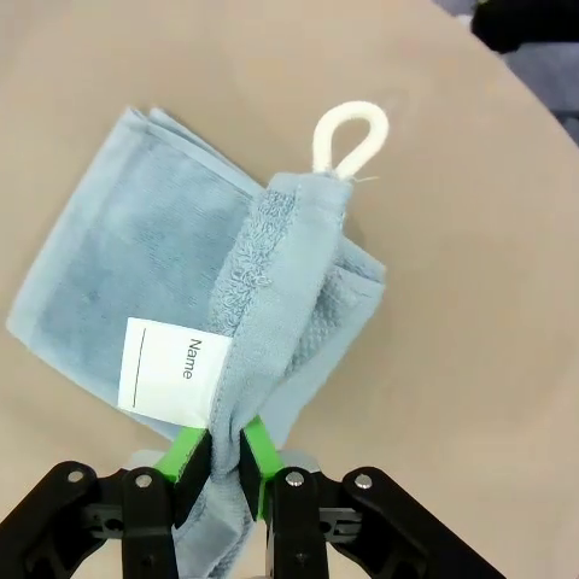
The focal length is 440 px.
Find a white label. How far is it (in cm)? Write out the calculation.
Location: (171, 362)
Edges: (122, 363), (218, 384)
Span in pixels = sqrt((218 - 122)**2 + (384 - 363)**2) = 98 px
Actual span ~ 2.8 cm
Distance from the camera = focal length * actual span / span in pixels = 440 * 2.8 / 98 = 12.6 cm
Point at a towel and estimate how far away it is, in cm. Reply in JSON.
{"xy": [167, 235], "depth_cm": 25.8}
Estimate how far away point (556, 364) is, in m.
0.266
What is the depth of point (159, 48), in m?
0.234
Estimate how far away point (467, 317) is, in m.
0.261
